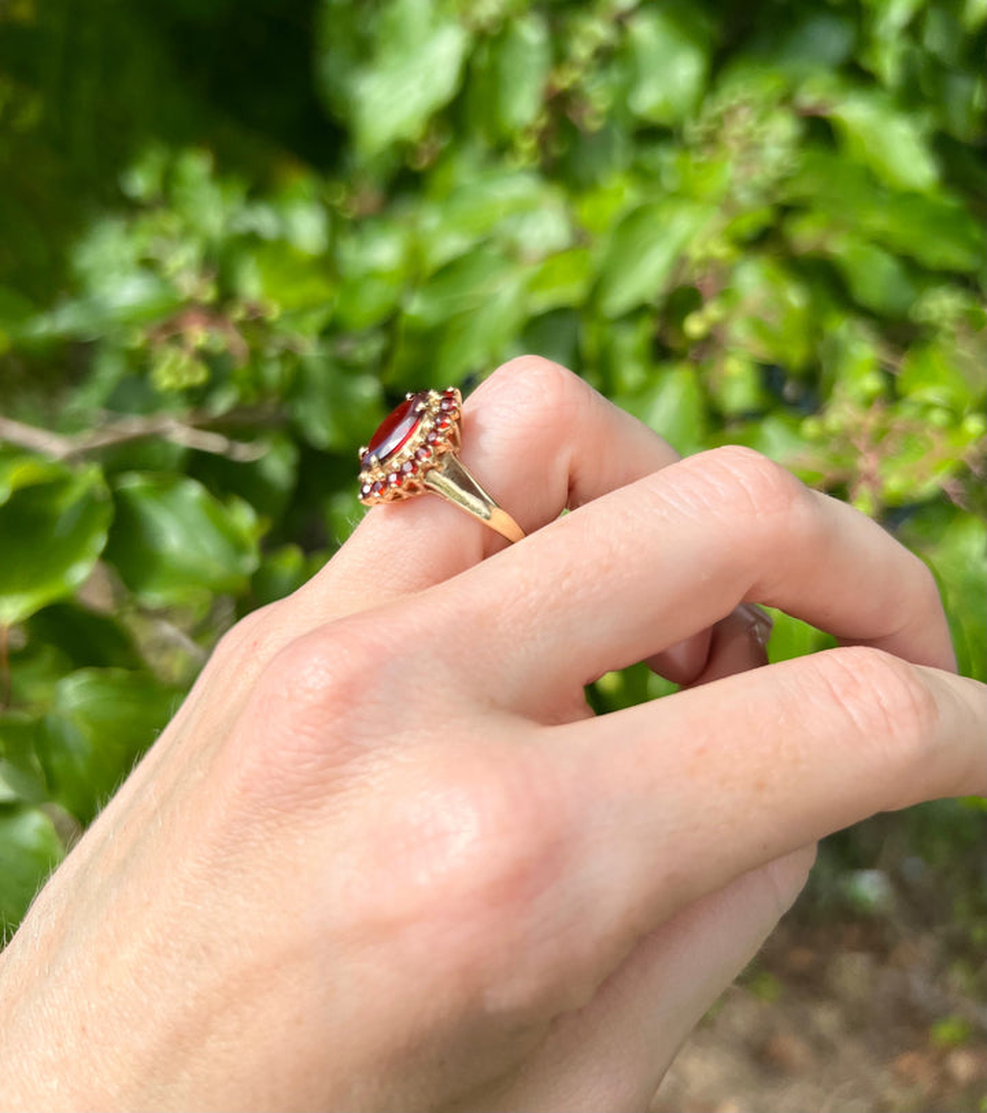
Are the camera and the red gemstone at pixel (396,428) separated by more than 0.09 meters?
Yep
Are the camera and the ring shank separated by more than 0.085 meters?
Yep
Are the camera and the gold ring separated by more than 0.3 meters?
Nope
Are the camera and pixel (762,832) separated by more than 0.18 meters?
Nope
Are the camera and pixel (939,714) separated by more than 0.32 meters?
Nope
